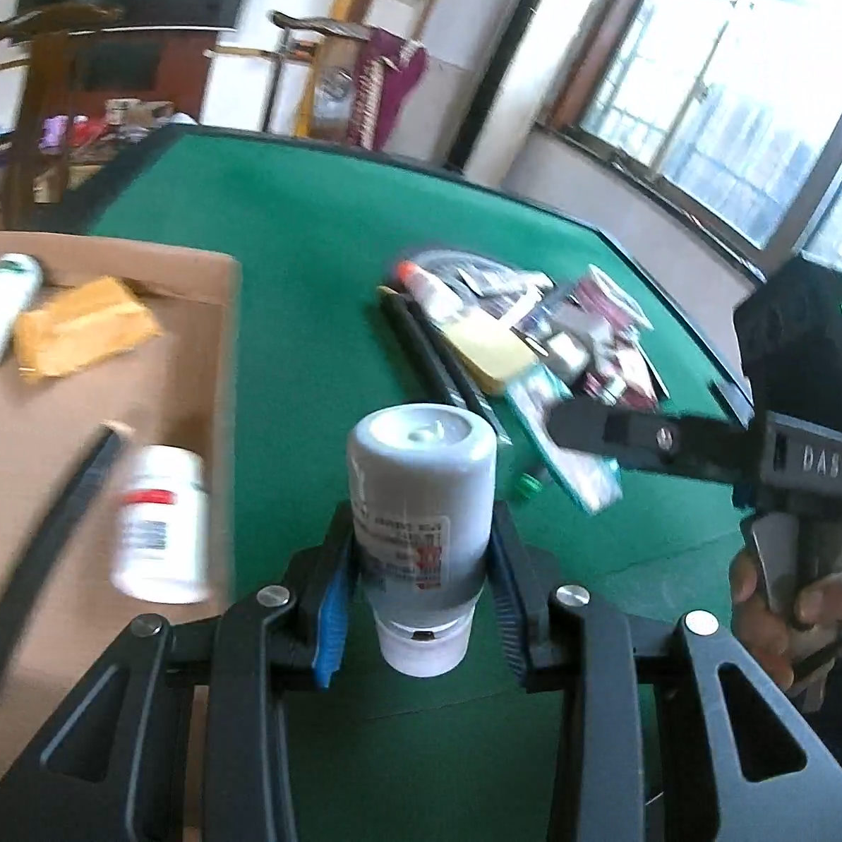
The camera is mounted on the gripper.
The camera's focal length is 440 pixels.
Prompt: What's the grey bottle at column 421, row 490's width? Tell me briefly.
Response: 32 millimetres wide.

Prompt: What's the 3D distance the grey bottle at column 421, row 490 to the yellow packet at column 82, row 334? Tell me briefly.
Response: About 215 millimetres.

Prompt: Of the white bottle at column 164, row 525 and the yellow packet at column 82, row 334, which has the smaller depth? Answer in a sentence.
Response: The white bottle is the nearer one.

Prompt: Guess how far the grey bottle at column 421, row 490 is from the lens. Answer in a sentence.
Response: It's 87 millimetres away.

Prompt: Find the distance between the green table at column 319, row 243 and the camera. Answer in a sentence.
Response: Its depth is about 381 millimetres.

Prompt: How distant is the green table at column 319, row 243 from the white bottle at column 164, row 525? Tell me briefly.
Response: Close to 315 millimetres.

